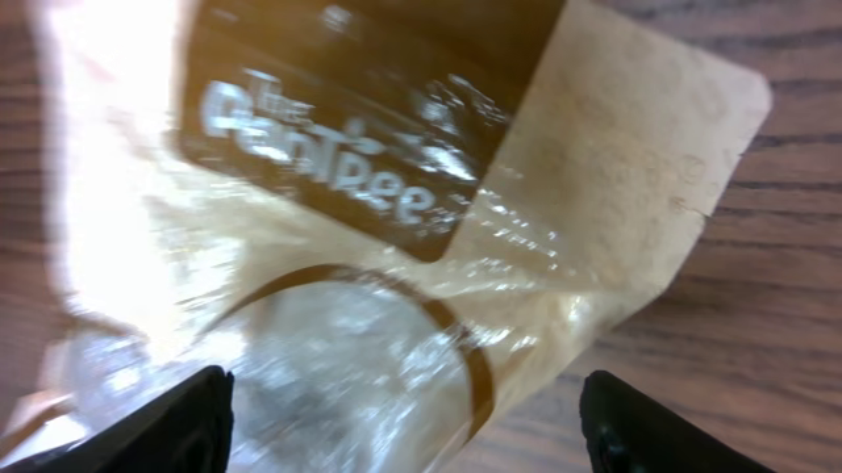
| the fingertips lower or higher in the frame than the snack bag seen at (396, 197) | Lower |
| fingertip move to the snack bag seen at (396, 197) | Left by 5 mm; up by 37 mm; forward by 24 mm |
